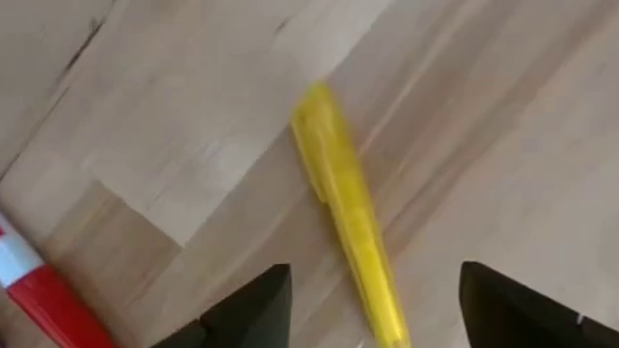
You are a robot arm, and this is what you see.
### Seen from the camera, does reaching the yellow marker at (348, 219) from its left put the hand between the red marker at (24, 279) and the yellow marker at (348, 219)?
yes

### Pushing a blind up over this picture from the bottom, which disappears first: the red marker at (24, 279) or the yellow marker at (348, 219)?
the red marker

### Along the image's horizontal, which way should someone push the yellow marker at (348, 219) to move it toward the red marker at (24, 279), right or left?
left

